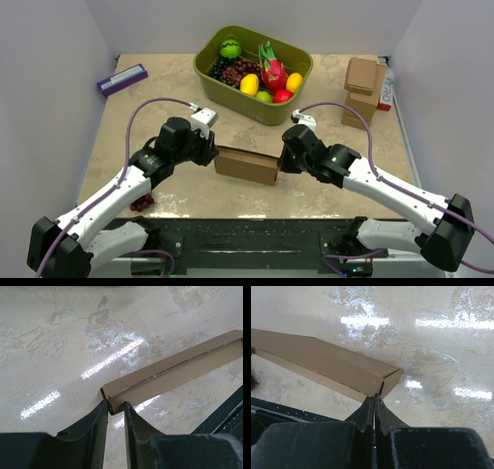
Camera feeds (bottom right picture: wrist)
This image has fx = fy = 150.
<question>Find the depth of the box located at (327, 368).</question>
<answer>16.9 cm.</answer>
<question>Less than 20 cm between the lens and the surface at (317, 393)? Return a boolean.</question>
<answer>False</answer>
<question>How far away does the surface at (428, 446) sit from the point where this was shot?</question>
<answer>3.0 cm.</answer>
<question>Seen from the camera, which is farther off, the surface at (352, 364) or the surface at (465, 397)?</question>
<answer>The surface at (465, 397).</answer>
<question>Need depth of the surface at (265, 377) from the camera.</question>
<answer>40.0 cm.</answer>
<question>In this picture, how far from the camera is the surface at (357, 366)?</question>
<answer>17.8 cm.</answer>
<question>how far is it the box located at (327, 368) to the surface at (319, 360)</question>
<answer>2.0 cm.</answer>
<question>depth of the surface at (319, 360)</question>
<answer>18.1 cm.</answer>
